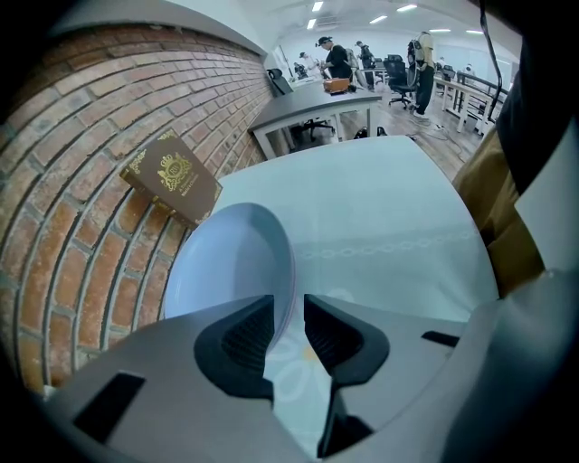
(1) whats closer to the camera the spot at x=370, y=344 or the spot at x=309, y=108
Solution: spot at x=370, y=344
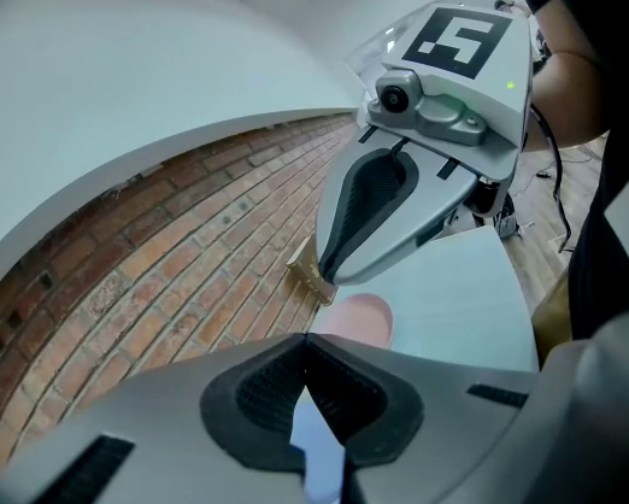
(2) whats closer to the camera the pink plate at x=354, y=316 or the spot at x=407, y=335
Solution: spot at x=407, y=335
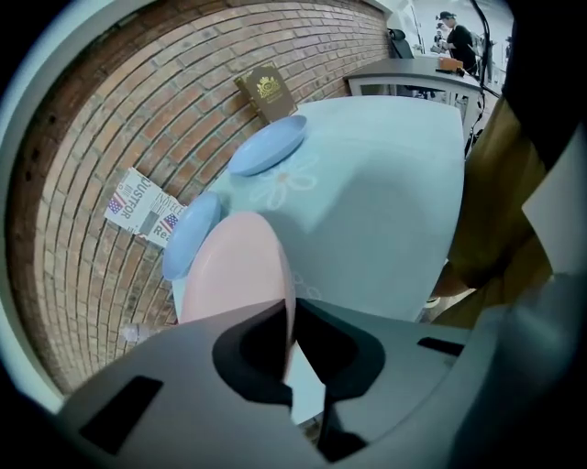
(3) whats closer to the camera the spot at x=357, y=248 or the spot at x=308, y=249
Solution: spot at x=357, y=248
